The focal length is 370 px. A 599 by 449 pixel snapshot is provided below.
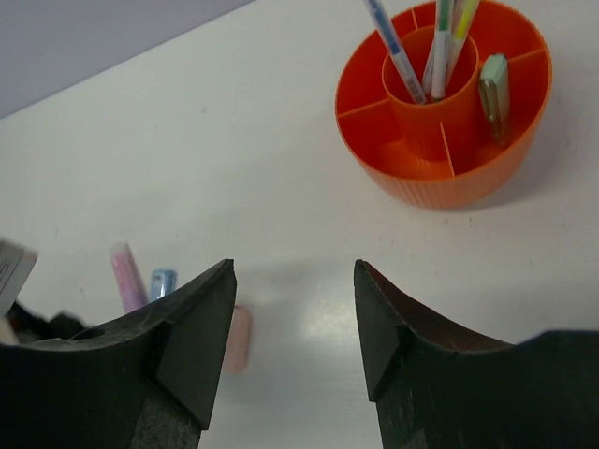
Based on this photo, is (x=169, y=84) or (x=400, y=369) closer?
(x=400, y=369)

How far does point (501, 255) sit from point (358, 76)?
7.52 inches

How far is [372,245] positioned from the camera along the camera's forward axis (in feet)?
1.148

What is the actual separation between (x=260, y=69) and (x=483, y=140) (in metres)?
0.290

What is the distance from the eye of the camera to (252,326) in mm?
379

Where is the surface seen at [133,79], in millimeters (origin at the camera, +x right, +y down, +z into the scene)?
(-270, -221, 563)

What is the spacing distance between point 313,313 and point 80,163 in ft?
1.478

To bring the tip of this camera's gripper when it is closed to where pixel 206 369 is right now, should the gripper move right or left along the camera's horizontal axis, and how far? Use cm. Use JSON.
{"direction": "left", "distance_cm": 2.4}

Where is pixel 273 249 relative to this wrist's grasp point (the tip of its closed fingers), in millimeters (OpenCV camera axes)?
(-30, 10, 242)

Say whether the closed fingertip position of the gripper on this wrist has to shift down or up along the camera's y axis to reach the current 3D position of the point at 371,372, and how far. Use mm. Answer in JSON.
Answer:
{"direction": "down", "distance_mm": 25}

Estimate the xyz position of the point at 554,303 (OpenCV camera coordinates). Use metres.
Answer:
(0.191, 0.063, 0.281)

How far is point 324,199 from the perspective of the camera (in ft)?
1.254

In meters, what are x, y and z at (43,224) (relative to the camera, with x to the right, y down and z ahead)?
(-0.410, 0.003, 0.563)

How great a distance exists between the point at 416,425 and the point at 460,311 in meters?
0.264

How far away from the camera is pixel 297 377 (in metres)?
0.348

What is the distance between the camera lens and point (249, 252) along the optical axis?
1.321ft

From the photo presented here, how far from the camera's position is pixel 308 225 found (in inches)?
15.04

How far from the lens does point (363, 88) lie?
1.019ft

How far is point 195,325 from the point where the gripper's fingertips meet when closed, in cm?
5.7

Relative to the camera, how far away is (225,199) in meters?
0.434

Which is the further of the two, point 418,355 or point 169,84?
point 169,84

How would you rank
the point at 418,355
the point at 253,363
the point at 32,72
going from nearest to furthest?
the point at 418,355, the point at 253,363, the point at 32,72

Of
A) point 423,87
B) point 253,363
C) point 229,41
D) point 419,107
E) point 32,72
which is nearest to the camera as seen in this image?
point 419,107

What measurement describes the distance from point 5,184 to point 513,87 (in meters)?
0.773

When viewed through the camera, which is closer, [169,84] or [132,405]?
[132,405]

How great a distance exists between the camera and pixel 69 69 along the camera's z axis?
1.963 feet

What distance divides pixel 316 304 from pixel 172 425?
0.279 meters
